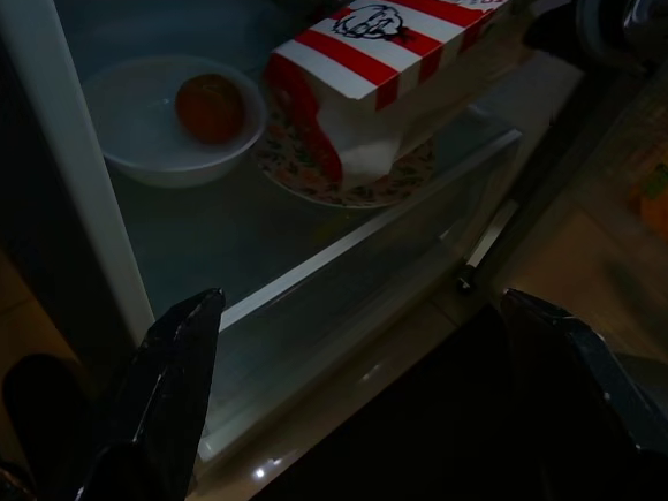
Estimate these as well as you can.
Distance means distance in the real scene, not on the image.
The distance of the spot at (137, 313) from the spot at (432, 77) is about 0.27 m.
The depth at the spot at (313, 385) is 0.60 m.
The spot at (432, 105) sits 0.39 m from the camera.
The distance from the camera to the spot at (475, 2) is 0.31 m.
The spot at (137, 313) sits 0.24 m from the camera.
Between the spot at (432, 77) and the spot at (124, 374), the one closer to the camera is the spot at (124, 374).
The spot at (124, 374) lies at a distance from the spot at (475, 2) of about 0.33 m.
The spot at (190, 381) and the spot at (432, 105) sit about 0.35 m from each other.
